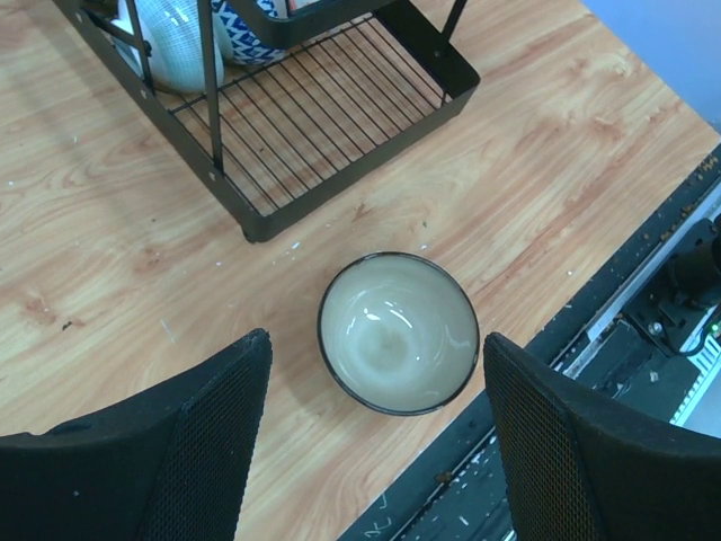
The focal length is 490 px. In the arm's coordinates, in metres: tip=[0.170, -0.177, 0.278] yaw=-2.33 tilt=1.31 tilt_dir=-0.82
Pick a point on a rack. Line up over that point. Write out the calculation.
Rack: at (311, 117)
Going straight down, the gripper lands at: (298, 432)
Offset right in the image ≈ -0.015 m (as if seen from straight overhead; perspective puts the point's pixel right of the landing spot)
Offset up in the image ≈ 0.311 m
Image right, in the arm's axes = (cos(yaw), sin(yaw)) = (cos(-2.33), sin(-2.33)) = (-0.688, -0.725)
Image up, in the arm's axes = (-sin(yaw), cos(yaw)) = (0.725, -0.688)
Move = offset right × image right + offset up × image up = -0.015 × (-0.688, -0.725) + 0.311 × (0.725, -0.688) = (0.236, -0.203) m
New position = tip + move = (0.170, -0.177) + (0.236, -0.203) = (0.406, -0.380) m
Distance to move = √(0.236² + (-0.203)²) = 0.311 m
Lined up already (within 0.02 m)? 0.311 ≥ 0.02, so no
